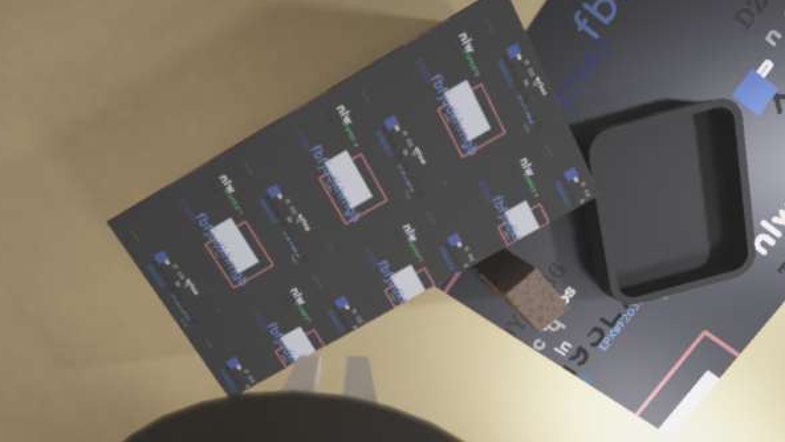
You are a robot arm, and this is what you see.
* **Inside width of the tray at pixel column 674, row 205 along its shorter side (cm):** 9 cm
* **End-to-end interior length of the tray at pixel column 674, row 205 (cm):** 11 cm
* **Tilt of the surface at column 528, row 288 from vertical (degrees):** 90°
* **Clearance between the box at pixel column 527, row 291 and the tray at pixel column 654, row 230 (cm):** 5 cm
